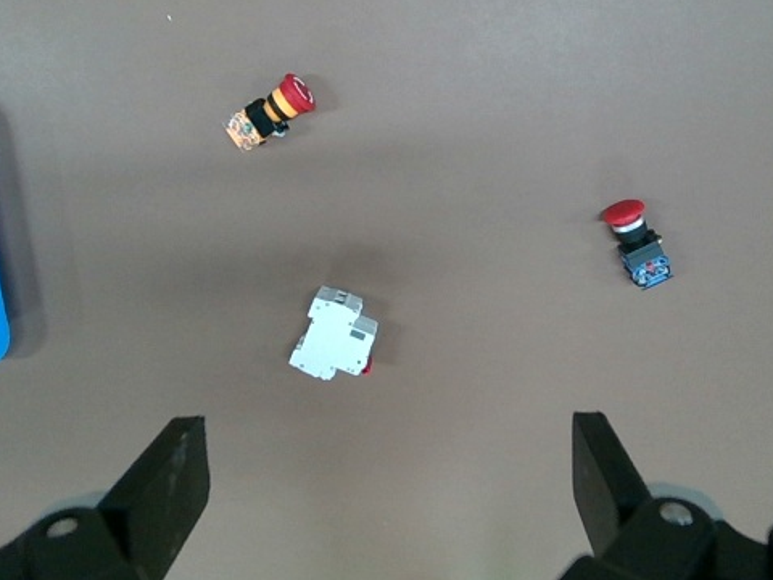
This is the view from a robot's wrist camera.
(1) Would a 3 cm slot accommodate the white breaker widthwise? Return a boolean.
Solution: false
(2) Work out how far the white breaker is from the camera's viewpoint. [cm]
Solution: Close to 58.1 cm.
